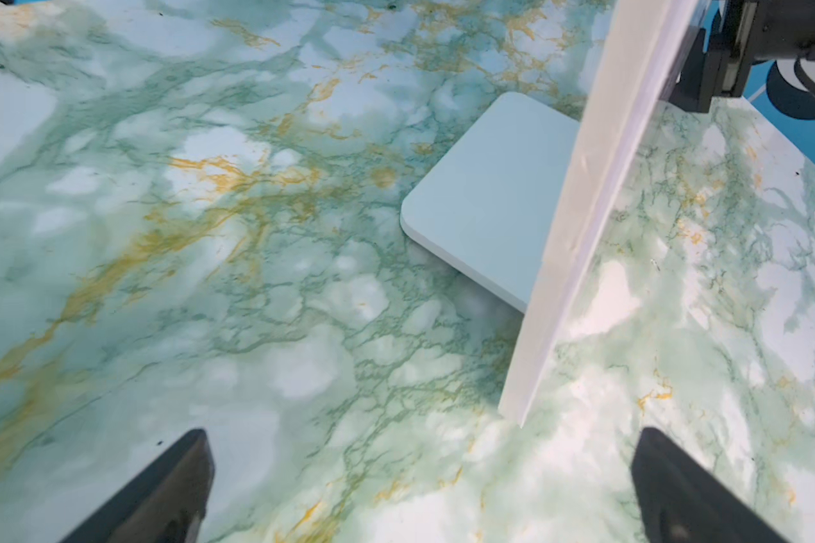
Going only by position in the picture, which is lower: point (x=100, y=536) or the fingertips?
point (x=100, y=536)
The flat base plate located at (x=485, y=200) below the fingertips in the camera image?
no
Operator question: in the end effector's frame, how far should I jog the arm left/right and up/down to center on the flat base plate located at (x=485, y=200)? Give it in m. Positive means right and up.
0.042, -0.022
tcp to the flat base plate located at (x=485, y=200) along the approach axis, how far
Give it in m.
0.165
